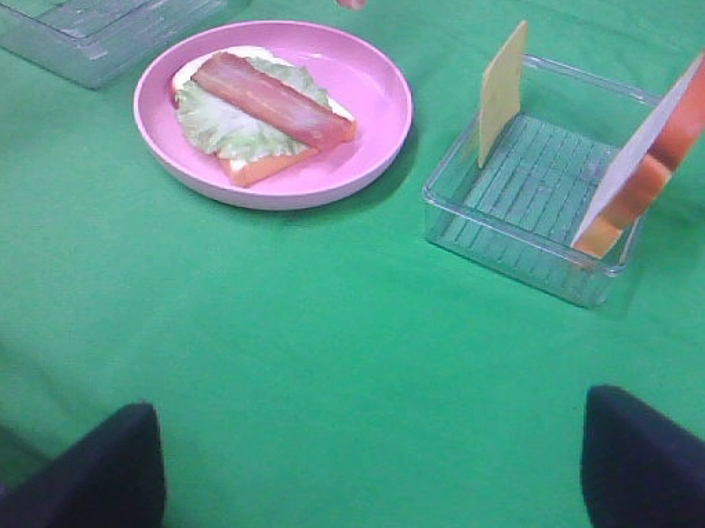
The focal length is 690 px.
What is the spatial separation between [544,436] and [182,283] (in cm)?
23.5

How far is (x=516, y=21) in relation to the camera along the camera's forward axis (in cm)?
66.8

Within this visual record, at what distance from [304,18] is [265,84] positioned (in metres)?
0.166

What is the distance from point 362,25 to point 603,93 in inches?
8.99

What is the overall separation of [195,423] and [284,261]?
124 millimetres

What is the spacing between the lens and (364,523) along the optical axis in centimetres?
34.7

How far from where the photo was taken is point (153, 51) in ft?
1.946

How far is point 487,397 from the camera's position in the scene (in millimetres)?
397

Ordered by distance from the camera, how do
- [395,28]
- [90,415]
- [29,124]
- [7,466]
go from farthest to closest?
[395,28], [29,124], [7,466], [90,415]

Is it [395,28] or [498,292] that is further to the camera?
[395,28]

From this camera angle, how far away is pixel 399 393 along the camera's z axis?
39.4 centimetres

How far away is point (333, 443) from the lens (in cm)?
37.3

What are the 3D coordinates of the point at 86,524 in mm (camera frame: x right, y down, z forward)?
(-34, 34, 90)

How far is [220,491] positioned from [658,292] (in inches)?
11.99

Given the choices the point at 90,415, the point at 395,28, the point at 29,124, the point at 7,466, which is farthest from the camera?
the point at 395,28

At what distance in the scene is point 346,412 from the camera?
15.15 inches

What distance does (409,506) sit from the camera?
13.91 inches

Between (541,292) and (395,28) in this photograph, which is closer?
(541,292)

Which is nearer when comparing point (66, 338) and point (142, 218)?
point (66, 338)

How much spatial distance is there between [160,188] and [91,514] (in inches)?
16.45

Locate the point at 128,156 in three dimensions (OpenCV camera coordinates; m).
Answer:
(-0.163, -0.078, 0.507)

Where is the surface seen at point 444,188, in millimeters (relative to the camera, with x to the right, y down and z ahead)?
(64, -53, 475)

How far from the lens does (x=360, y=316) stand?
42.8 centimetres
